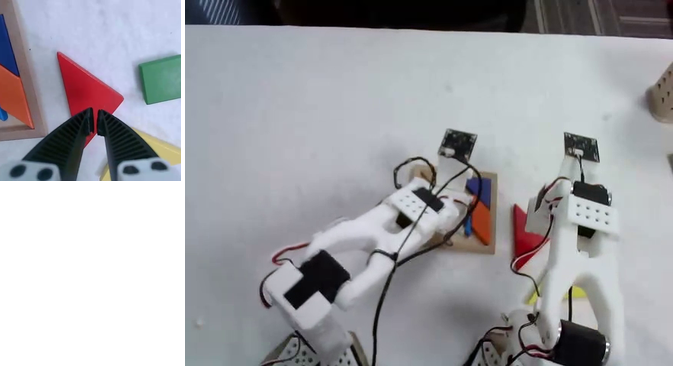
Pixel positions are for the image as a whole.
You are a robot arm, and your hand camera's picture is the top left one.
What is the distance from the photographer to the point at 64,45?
14.6cm

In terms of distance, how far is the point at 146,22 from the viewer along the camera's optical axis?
0.135 meters

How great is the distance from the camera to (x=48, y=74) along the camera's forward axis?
0.154 meters

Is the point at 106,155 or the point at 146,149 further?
the point at 106,155

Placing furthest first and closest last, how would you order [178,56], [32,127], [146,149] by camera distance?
1. [32,127]
2. [178,56]
3. [146,149]

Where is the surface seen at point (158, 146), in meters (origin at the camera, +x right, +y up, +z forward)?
(0.065, -0.054, 0.158)

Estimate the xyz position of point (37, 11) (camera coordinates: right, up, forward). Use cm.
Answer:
(-4.3, 6.4, 14.0)

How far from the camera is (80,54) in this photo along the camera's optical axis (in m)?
0.147

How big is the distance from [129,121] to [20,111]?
0.325 ft

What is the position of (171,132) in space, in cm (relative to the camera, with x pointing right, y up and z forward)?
(7.8, -4.1, 15.9)

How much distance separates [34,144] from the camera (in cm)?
17.7

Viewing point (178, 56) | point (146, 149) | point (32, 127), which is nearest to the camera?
point (146, 149)

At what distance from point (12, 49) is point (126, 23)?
0.309 ft

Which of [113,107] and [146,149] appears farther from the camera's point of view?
[113,107]

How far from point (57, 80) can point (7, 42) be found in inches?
1.92

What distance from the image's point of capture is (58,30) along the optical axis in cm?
14.3

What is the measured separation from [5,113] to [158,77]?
0.461 ft

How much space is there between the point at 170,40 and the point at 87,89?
0.263 feet

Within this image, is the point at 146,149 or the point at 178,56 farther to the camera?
the point at 178,56

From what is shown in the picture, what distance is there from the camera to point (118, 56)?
144 mm

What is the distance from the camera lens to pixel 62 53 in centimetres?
14.2

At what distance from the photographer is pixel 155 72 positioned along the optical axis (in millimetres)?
135
